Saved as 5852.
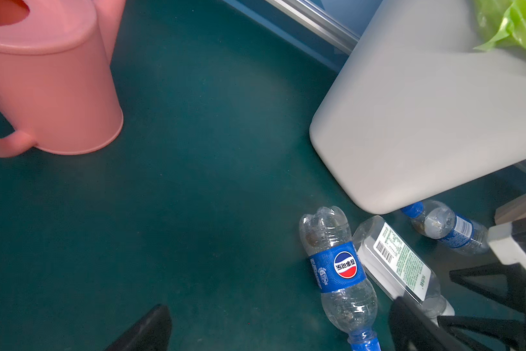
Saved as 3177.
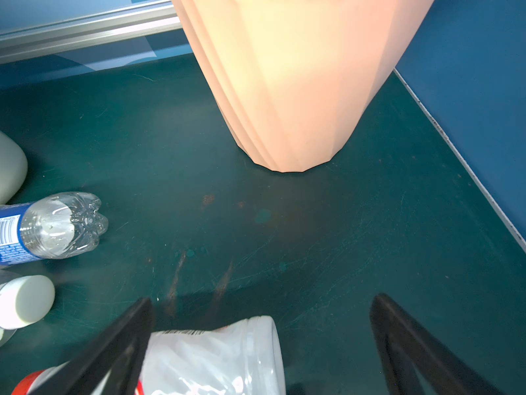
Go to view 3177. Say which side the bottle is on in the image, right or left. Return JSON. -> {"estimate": "left"}
